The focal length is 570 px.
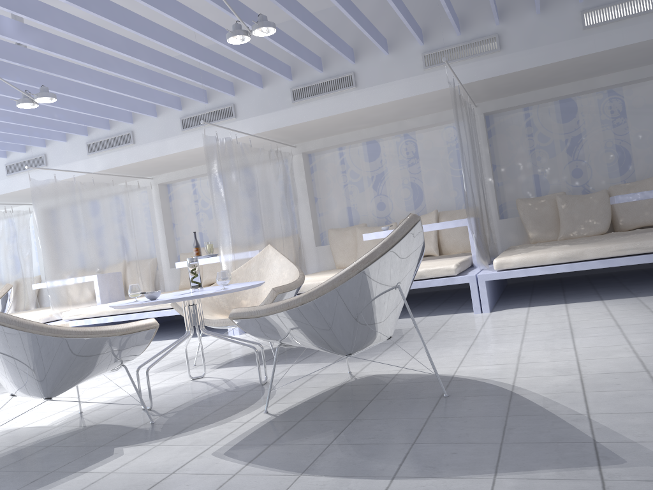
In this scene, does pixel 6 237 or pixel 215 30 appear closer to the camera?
pixel 215 30

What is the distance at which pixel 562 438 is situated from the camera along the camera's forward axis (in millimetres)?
1699

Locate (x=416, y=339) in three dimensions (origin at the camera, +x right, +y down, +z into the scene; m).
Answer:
(0.58, 0.61, 3.64)

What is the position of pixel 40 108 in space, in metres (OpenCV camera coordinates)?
(-2.98, -1.42, 5.90)

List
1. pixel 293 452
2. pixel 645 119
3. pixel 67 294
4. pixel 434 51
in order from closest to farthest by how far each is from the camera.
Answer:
pixel 293 452
pixel 434 51
pixel 645 119
pixel 67 294

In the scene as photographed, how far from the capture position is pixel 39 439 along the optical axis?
8.34 ft

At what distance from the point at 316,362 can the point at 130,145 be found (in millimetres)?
4448

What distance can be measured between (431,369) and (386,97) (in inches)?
137

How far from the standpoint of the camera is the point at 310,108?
19.3 feet

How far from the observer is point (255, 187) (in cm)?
583

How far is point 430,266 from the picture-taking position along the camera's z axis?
4.57m

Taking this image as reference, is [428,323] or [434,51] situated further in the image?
[434,51]

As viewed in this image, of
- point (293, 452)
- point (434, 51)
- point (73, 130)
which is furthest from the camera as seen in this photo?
point (73, 130)

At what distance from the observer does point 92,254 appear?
21.8ft

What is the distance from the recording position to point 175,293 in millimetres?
3311

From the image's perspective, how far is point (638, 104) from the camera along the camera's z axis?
5.83m

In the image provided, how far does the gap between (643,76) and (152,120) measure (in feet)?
17.3

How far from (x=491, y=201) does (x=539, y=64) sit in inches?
64.2

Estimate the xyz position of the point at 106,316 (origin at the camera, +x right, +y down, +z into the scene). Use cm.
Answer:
(-224, 73, 576)

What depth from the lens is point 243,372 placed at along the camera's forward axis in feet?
11.1

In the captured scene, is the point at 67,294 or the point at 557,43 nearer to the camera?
the point at 557,43

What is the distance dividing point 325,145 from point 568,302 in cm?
360

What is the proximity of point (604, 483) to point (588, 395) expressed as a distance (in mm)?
728
